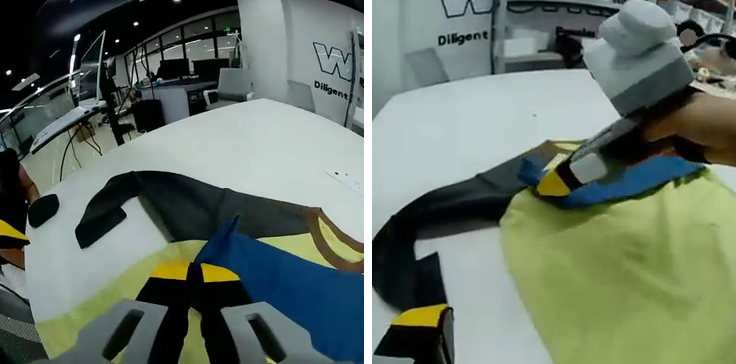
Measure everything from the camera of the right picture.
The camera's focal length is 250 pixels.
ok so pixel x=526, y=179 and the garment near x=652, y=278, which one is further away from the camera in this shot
Looks like pixel x=526, y=179.
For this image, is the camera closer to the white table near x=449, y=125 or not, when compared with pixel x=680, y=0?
Yes
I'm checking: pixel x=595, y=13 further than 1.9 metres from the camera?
Yes
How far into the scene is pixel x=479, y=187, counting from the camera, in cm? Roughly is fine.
The camera is 33 centimetres from pixel x=479, y=187.
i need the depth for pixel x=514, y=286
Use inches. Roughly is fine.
Somewhere near 9 inches.
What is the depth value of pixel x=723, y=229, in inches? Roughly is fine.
It's 10 inches away.
